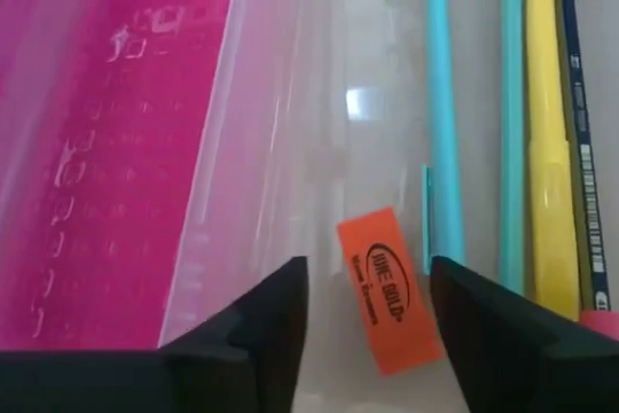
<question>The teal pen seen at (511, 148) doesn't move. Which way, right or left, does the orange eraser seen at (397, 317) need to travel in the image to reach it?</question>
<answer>right</answer>
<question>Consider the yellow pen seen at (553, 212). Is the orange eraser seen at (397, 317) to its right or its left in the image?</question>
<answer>left</answer>
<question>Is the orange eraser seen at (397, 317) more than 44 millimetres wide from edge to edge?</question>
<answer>no</answer>
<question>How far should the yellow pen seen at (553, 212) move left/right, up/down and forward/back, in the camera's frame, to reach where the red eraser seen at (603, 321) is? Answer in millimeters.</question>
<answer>7 to the right; 29 down; 11 back</answer>
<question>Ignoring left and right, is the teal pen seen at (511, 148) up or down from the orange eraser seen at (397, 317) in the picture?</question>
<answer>up</answer>
